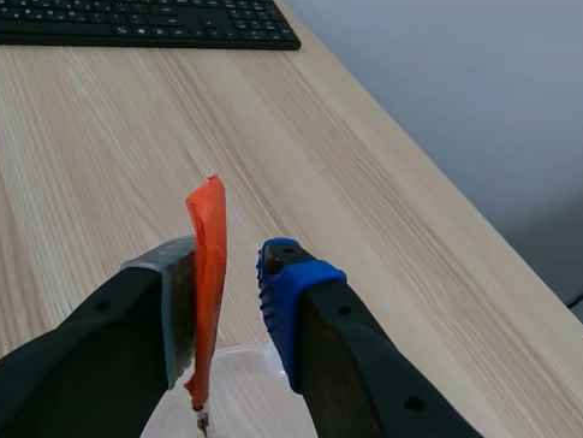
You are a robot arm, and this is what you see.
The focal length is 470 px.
**Question:** Which is further into the scene, the orange-red strip at [204, 283] or the black keyboard at [95, 11]?
**Answer:** The black keyboard is farther.

**Question:** How far is point [315, 285] from where the picture was taken?
**Answer:** Roughly 0.099 m.

**Question:** How far is point [414, 148] from where the picture was taken?
**Answer:** Approximately 0.513 m.

**Question:** Please report the distance between the lens and point [512, 125].
**Answer:** 0.727 m, roughly.

**Question:** Find the distance between point [224, 99] and the camera.
**Answer:** 0.459 m, roughly.

